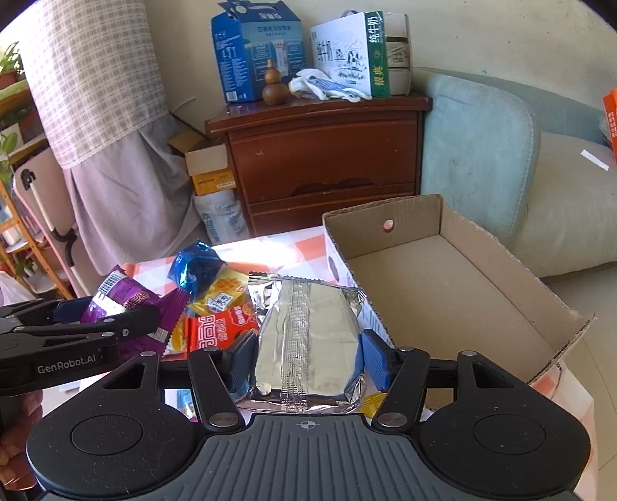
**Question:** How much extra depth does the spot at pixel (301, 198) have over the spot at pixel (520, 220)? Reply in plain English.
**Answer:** 28.4 centimeters farther.

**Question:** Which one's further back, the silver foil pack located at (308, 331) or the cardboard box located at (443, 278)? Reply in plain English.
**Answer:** The cardboard box, it's more distant.

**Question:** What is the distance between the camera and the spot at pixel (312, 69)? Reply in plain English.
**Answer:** Roughly 65.4 centimeters from the viewpoint.

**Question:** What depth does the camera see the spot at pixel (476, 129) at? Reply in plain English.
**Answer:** Roughly 39.3 centimeters from the viewpoint.

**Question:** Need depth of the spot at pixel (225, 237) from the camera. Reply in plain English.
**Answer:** 86.9 centimeters or so.

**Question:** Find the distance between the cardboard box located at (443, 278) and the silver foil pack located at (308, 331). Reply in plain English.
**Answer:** 28.3 centimeters or so.

